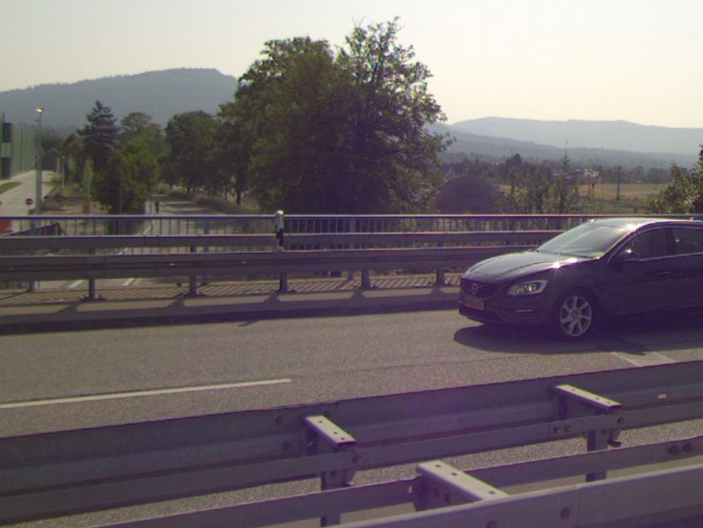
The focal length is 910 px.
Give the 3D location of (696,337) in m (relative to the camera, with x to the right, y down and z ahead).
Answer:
(4.15, 0.87, 10.63)

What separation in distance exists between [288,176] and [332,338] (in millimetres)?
39997

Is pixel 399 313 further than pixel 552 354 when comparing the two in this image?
Yes

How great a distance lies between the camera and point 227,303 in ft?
42.4

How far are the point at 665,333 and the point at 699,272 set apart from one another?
46.5 inches

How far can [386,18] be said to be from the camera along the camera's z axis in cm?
4750

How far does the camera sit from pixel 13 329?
11646 millimetres

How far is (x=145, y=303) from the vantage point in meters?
12.7

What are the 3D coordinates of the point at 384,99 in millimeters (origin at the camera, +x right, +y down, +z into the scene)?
(1766, -8372, 48018)

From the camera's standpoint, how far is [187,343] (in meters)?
10.6

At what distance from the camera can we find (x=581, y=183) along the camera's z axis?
24292 mm

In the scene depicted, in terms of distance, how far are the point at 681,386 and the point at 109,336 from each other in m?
7.52

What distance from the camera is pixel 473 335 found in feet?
36.2

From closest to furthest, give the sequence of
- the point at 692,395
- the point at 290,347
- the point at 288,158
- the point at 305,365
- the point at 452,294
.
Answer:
the point at 692,395 → the point at 305,365 → the point at 290,347 → the point at 452,294 → the point at 288,158

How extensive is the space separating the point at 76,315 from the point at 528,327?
18.5 feet

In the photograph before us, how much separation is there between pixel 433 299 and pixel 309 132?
3994 cm

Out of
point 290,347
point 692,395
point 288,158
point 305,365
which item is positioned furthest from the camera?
point 288,158

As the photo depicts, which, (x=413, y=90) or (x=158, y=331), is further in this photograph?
(x=413, y=90)

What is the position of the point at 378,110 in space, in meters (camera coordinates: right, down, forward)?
(1.51, -7.92, 49.00)

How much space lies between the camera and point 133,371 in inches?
357

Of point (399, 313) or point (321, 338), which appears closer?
point (321, 338)

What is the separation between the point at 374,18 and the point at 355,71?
112 inches

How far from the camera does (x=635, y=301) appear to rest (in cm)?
1159
